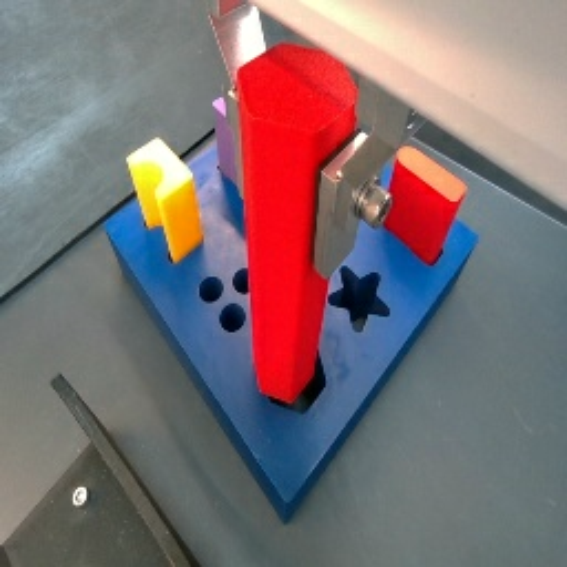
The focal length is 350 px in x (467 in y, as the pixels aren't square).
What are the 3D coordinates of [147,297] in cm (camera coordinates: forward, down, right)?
(26.9, 0.9, -10.1)

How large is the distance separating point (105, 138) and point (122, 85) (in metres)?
0.051

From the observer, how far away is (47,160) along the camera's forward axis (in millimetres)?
335

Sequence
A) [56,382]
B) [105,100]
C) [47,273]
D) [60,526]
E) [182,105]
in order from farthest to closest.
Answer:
[182,105], [105,100], [47,273], [60,526], [56,382]

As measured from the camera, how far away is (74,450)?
0.256m

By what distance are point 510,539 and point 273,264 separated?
226 mm

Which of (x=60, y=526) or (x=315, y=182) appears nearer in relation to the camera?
(x=315, y=182)

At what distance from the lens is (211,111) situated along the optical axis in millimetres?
433

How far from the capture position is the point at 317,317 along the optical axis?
17.9 centimetres

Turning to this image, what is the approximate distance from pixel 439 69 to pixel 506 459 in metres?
0.267

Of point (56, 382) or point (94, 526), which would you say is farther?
point (94, 526)

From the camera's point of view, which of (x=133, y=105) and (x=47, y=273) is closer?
(x=47, y=273)

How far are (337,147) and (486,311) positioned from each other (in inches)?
10.50

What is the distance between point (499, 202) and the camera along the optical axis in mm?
380

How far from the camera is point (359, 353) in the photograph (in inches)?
9.41

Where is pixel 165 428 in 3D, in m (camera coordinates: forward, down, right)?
(0.265, 0.084, -0.086)

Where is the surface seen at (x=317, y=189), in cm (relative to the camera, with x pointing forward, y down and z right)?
(12.2, -2.5, 1.4)

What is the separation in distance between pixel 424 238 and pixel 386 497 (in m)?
0.147

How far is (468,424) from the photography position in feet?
0.876

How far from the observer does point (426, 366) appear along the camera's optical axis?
28.9 cm

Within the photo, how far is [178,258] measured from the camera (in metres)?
0.274

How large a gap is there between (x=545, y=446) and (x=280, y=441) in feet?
0.685

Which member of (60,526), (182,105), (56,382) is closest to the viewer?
(56,382)
